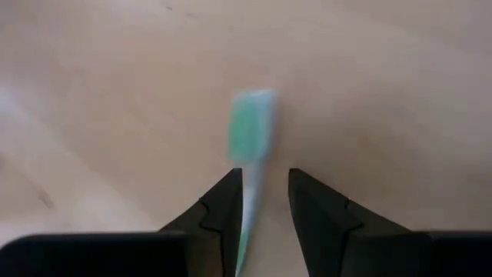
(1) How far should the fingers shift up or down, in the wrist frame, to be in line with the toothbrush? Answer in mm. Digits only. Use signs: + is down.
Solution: -29
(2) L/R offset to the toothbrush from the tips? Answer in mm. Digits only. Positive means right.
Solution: -6
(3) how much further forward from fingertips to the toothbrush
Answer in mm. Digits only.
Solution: 16
